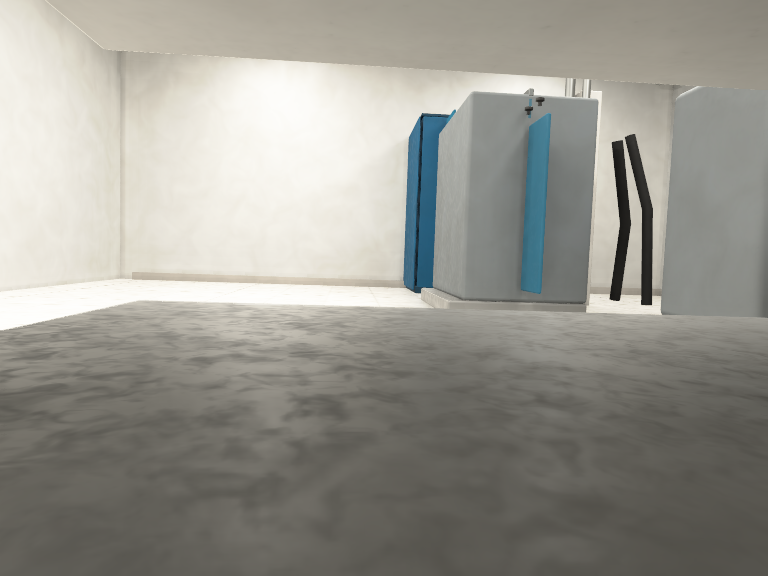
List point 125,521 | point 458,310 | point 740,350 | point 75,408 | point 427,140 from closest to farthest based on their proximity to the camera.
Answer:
point 125,521, point 75,408, point 740,350, point 458,310, point 427,140

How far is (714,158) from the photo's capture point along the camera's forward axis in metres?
2.769

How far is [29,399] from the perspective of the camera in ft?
1.082

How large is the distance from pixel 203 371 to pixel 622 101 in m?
8.223

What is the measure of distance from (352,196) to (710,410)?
6.945 meters

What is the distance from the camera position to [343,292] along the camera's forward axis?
5.945 meters

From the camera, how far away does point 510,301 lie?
3.875 metres

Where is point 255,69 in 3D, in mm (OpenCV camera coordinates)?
(-1746, -2968, 6934)

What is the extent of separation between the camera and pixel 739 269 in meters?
2.568

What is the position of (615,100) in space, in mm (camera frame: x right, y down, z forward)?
(3311, -2682, 7300)

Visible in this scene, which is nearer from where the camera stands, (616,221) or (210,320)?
(210,320)

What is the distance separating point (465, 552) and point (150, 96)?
786.8 centimetres

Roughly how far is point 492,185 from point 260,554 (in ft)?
12.514

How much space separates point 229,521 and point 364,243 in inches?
277.21

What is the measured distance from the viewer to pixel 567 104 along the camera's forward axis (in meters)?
3.789

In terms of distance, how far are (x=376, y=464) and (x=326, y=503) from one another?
4.5 centimetres

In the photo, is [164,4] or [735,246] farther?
[735,246]

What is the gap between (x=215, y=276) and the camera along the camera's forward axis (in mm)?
6984

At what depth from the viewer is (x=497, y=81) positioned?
7168 millimetres

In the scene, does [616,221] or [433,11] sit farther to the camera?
[616,221]

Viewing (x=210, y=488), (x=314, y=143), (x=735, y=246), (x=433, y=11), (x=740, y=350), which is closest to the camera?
(x=210, y=488)

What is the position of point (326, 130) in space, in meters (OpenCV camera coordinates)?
(-0.794, -2.176, 7.053)

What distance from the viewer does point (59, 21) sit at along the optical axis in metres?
5.381
